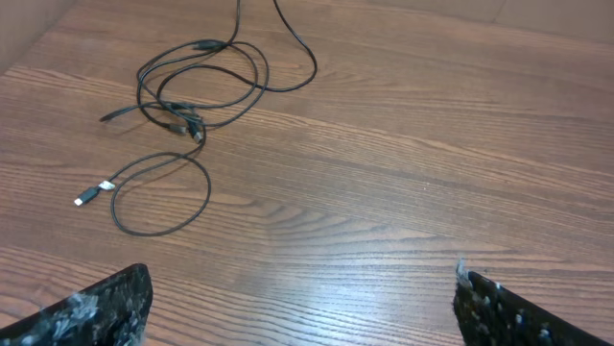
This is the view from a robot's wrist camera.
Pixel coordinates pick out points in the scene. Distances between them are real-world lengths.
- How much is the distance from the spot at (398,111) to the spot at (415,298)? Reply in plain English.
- distance from the spot at (398,111) to the spot at (415,298) is roughly 30.3 centimetres
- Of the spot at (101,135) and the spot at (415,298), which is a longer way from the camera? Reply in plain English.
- Of the spot at (101,135) and the spot at (415,298), the one farther from the camera is the spot at (101,135).
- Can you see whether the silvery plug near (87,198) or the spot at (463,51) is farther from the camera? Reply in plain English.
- Comparing how far the silvery plug near (87,198) and the spot at (463,51) are from the camera, the farther is the spot at (463,51).
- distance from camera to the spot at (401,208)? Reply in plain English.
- The camera depth at the spot at (401,208) is 44.1 centimetres.
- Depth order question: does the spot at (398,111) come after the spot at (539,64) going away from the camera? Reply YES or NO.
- NO
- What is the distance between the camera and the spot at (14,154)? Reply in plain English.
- The camera sees the spot at (14,154) at a depth of 43.4 centimetres.
